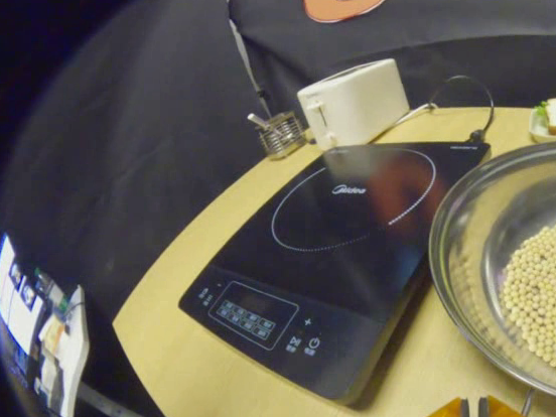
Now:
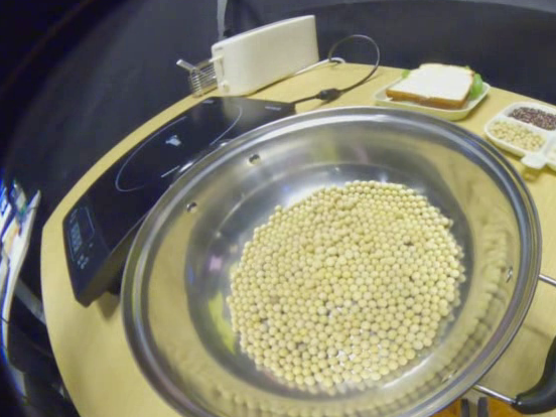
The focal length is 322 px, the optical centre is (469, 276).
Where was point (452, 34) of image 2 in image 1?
[533, 69]
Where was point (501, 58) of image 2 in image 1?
out of view
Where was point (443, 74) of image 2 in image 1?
out of view
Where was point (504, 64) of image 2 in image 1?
out of view
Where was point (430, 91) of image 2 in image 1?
out of view
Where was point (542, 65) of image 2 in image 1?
out of view
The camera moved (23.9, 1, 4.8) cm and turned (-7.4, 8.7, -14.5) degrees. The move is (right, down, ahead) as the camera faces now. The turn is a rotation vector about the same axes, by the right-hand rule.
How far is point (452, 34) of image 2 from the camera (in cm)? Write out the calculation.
Match in image 1: (533, 69)
Lens distortion: too large to triangulate
Depth by eye ≈ 49.5 cm
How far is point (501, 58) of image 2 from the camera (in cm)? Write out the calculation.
Match in image 1: out of view, so can't triangulate
Depth by eye ≈ 51.5 cm
